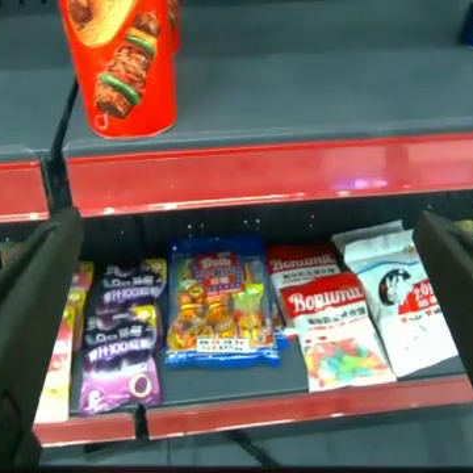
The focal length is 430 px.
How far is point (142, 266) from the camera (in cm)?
72.8
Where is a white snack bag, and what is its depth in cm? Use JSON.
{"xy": [381, 256], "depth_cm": 69.6}
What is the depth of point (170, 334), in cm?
62.6
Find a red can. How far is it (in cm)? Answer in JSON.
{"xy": [118, 30], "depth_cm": 24.2}
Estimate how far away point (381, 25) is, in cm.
44.1
